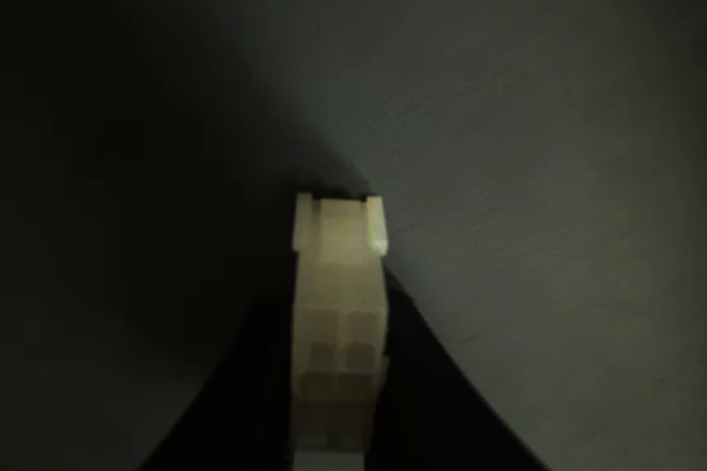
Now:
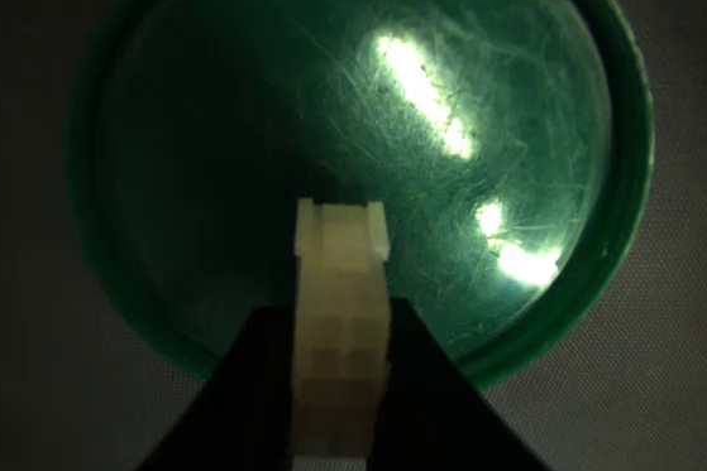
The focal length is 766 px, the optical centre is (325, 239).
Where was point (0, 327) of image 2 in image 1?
out of view
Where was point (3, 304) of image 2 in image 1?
out of view
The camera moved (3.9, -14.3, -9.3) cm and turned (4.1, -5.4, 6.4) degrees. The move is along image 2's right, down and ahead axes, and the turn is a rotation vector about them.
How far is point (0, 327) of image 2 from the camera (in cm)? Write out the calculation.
Match in image 1: out of view, so can't triangulate
Estimated depth ≈ 14.6 cm
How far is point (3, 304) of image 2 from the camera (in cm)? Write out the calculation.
Match in image 1: out of view, so can't triangulate
Estimated depth ≈ 14.4 cm
